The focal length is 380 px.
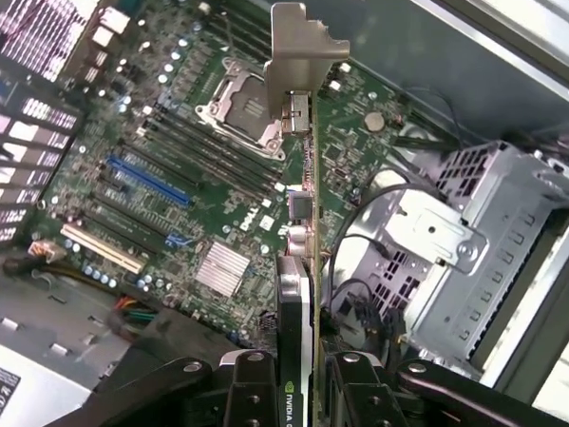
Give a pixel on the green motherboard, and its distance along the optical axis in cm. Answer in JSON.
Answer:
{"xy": [185, 154], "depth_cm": 37.8}

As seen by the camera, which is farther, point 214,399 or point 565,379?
point 565,379

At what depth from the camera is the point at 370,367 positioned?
0.103 meters

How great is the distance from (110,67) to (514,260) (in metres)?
0.417

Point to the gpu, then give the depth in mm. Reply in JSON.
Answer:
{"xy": [304, 269], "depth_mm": 142}

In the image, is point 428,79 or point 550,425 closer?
point 550,425

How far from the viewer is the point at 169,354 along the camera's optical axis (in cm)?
28.5

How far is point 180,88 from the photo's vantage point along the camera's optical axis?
0.375 m

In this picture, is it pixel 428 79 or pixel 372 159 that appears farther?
pixel 372 159

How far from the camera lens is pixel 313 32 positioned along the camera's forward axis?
12.1 cm

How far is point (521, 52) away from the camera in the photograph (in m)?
0.247

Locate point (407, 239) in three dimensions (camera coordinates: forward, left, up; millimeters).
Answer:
(316, -104, -22)

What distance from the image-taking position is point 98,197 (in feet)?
1.230

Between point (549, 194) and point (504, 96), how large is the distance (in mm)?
87

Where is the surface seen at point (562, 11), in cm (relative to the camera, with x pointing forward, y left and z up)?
(41.4, -30.6, 22.1)

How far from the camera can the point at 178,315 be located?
35.3 cm

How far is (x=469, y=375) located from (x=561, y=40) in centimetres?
38.1

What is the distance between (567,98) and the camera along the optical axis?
25.6cm

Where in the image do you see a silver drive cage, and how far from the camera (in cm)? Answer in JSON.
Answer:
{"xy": [449, 251], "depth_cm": 31.9}

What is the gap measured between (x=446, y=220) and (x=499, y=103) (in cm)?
10.5
